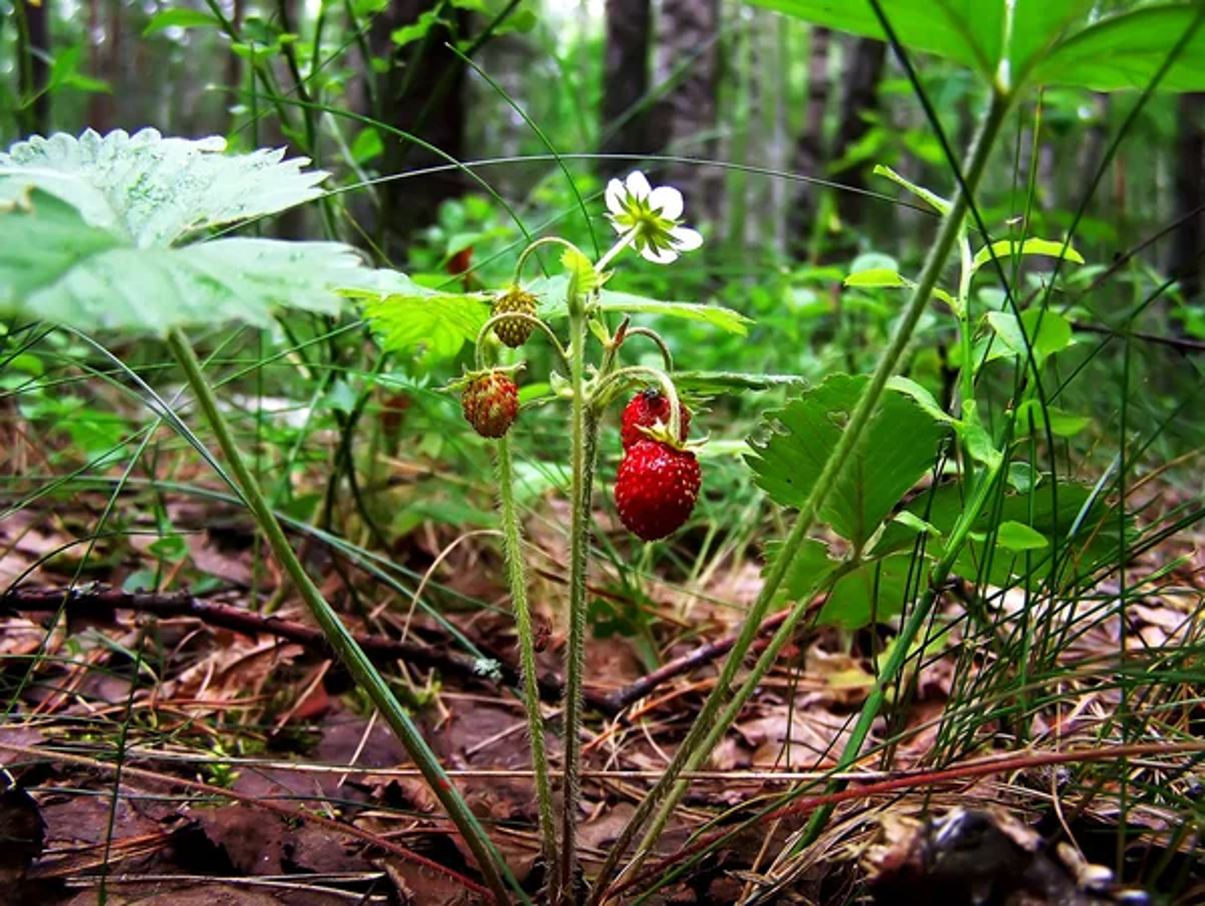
A gripper closing on the ripe red strawberry at pixel <655, 489> needs an opening of about one centimetre.
Lengthwise, the hairy green stem at pixel <527, 647> comes in at around six centimetres.
